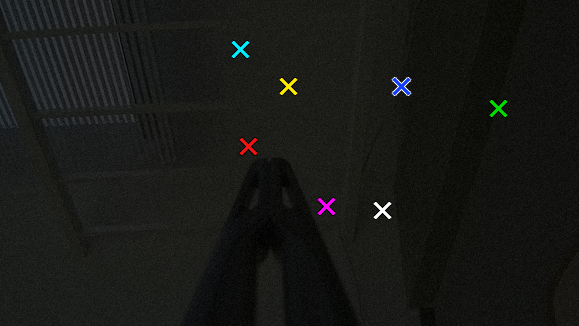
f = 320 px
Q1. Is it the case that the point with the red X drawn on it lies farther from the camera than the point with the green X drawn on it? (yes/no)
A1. yes

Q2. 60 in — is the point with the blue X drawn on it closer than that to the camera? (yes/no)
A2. yes

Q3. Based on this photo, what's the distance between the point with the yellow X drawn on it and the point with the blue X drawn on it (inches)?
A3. 13.3 in

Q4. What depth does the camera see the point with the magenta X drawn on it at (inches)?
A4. 40.6 in

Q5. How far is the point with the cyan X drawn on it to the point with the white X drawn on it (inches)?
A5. 26.7 in

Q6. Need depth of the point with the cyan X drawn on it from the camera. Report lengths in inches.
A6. 37.3 in

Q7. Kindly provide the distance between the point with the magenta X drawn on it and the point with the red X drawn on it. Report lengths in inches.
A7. 12.8 in

